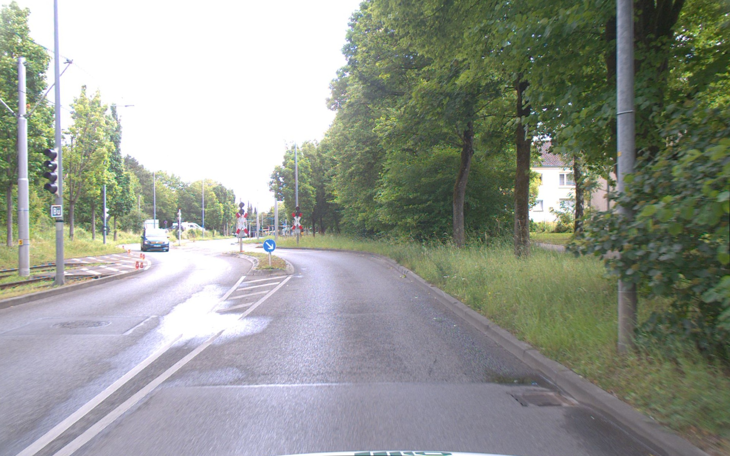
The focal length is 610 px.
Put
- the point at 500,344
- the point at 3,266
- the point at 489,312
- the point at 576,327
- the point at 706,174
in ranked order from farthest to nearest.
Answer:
the point at 3,266, the point at 489,312, the point at 500,344, the point at 576,327, the point at 706,174

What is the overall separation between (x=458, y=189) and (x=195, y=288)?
11580 mm

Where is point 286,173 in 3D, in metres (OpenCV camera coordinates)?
(-7.34, -4.17, 53.07)

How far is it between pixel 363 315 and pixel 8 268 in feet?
77.2

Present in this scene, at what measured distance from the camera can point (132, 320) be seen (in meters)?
9.90

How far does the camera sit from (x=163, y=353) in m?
7.39

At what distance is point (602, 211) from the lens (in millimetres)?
6262

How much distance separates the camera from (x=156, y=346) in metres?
7.77

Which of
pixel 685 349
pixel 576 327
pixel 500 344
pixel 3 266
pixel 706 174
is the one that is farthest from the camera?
pixel 3 266

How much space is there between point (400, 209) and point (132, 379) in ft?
67.1

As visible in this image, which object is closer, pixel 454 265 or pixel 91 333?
pixel 91 333

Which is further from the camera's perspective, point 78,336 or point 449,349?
point 78,336

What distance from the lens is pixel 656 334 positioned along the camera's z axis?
241 inches

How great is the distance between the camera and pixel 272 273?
62.7ft

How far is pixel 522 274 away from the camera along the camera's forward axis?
11737mm

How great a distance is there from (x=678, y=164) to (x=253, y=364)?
185 inches

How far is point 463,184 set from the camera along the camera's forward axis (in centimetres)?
2333

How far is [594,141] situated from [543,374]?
411 centimetres

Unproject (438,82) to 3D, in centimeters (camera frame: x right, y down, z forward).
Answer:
(213, -424, 1928)

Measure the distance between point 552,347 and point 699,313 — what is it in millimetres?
1488

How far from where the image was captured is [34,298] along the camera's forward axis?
1298 centimetres

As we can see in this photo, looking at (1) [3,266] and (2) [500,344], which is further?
(1) [3,266]

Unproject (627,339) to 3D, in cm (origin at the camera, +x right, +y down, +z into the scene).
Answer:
(274, 117, 655)
